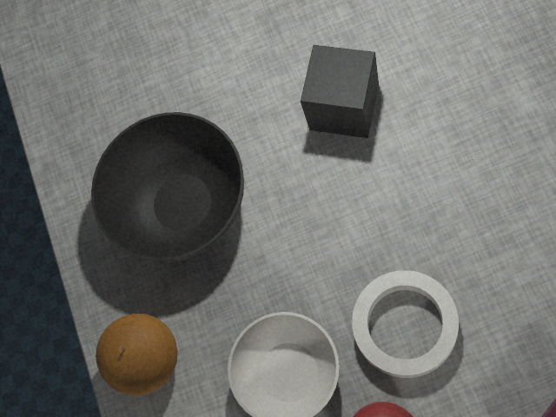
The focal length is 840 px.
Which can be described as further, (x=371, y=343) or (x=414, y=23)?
(x=414, y=23)

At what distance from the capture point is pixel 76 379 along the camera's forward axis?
1.856m

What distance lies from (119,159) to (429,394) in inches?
16.57

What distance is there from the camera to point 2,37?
106.8cm

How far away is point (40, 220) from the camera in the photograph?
1.990 metres

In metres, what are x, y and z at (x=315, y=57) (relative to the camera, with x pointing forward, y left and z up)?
(0.898, -0.041, 0.162)

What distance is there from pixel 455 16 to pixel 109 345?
53.8 centimetres

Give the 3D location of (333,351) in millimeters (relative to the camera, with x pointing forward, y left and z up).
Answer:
(842, -55, -144)

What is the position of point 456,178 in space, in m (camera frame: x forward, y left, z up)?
(0.913, -0.195, 0.033)

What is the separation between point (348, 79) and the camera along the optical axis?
88.3 cm

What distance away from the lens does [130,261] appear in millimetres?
946

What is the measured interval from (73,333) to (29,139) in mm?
961

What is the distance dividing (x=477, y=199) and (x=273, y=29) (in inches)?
12.55

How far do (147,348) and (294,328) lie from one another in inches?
6.06

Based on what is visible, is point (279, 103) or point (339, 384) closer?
point (339, 384)

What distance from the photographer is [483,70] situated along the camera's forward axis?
94.6cm

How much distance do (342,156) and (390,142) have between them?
2.20 inches

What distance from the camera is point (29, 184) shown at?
6.641ft

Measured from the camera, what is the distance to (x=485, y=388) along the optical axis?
0.841 metres

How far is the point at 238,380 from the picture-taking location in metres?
0.859
